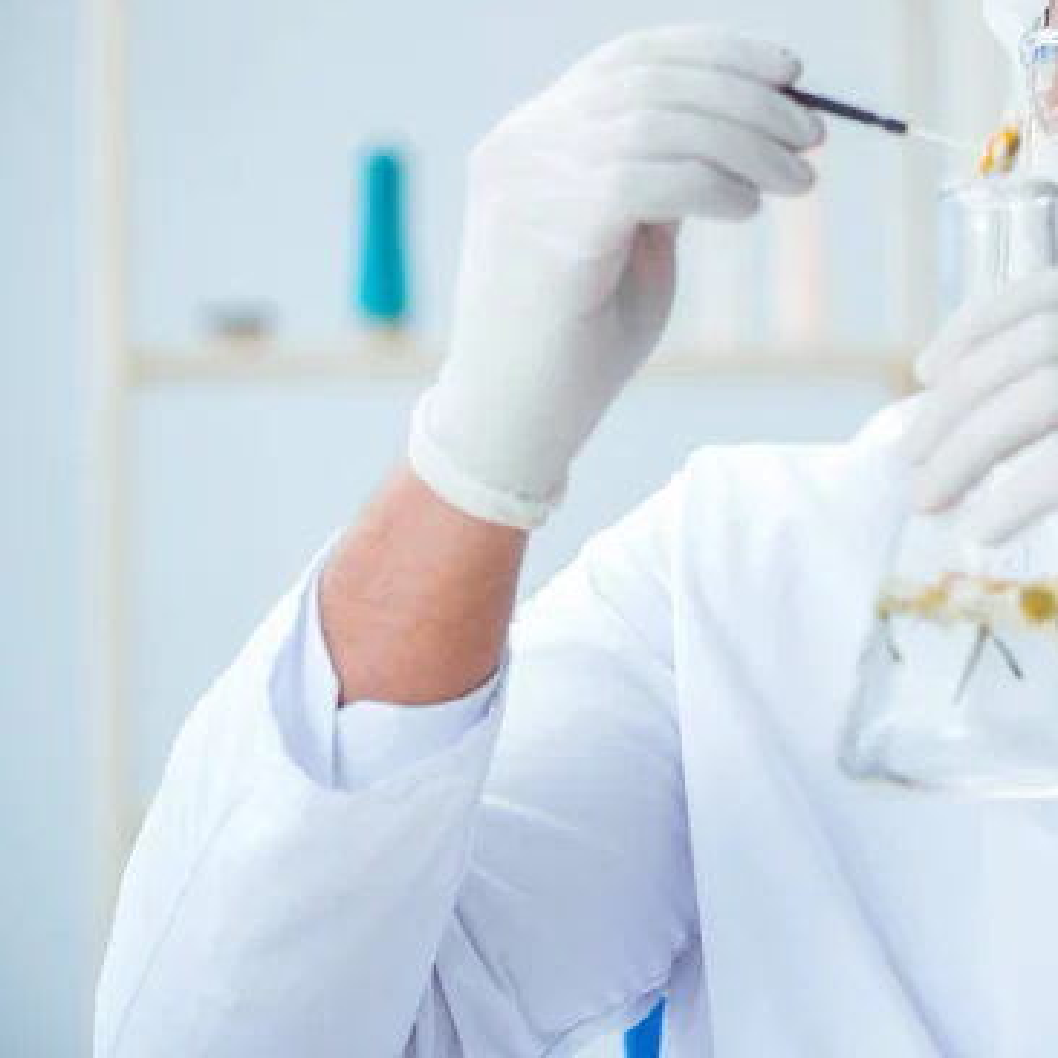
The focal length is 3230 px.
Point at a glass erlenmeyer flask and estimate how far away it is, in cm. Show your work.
Pixel: (1016, 614)
Edges: (992, 180), (1021, 793)
Size in the image = √((1021 - 992)² + (793 - 180)²) = 614 px
Actual size ≈ 17.0 cm
Distance from the camera = focal length · actual size / size in the image = 3230 · 17.0 / 614 = 89.4 cm
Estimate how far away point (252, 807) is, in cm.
98.5
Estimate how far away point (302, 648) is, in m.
1.00
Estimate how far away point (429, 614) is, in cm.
98.4
